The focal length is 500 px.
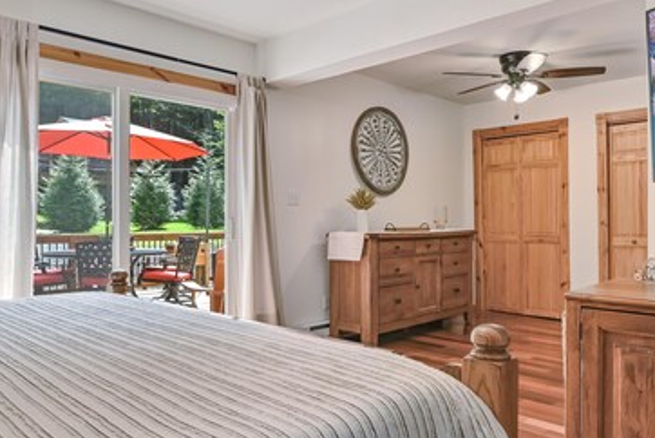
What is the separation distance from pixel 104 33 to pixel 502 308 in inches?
179

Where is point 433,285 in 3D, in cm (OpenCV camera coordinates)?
(94, 58, 445)

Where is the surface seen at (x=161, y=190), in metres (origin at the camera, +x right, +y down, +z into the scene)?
(-1.16, -0.20, 3.54)

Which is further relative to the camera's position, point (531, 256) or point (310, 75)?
point (531, 256)

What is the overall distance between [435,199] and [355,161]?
4.02 feet

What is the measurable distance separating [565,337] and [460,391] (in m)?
1.03

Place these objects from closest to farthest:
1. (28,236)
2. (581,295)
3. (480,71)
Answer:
1. (581,295)
2. (28,236)
3. (480,71)

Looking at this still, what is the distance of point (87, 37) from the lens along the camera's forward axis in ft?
10.0

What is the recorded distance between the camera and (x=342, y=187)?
462 cm

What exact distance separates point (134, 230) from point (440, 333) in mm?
2811

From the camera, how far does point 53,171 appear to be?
9.98 feet

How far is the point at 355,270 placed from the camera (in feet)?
13.6

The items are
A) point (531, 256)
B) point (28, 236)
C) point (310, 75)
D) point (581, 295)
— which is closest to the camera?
point (581, 295)

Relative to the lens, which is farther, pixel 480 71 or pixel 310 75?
pixel 480 71

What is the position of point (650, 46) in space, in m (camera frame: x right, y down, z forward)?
(1.31, -0.70, 2.02)

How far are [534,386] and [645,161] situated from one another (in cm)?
253

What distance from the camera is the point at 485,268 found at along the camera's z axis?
5.61 meters

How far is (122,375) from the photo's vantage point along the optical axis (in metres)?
1.01

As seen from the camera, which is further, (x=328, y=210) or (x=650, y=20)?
(x=328, y=210)

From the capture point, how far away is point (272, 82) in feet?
13.0

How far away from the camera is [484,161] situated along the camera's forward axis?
18.4 ft

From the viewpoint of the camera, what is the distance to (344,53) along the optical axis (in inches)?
134

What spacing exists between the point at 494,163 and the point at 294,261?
105 inches
